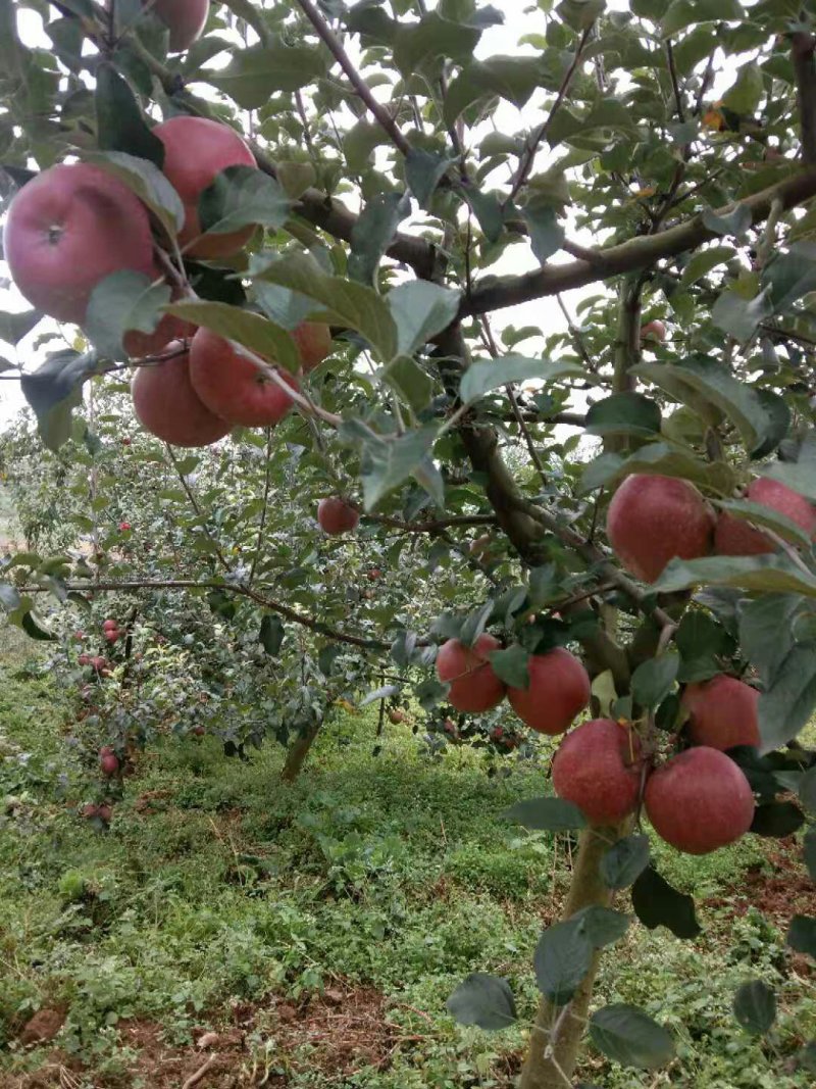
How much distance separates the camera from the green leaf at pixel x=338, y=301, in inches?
Approximately 22.5 in.
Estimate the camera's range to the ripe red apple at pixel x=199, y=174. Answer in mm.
Depth: 673 mm.
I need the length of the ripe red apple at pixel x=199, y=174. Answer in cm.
About 8.1 cm.
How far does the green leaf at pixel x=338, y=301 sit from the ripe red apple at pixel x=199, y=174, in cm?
About 16.2 cm.
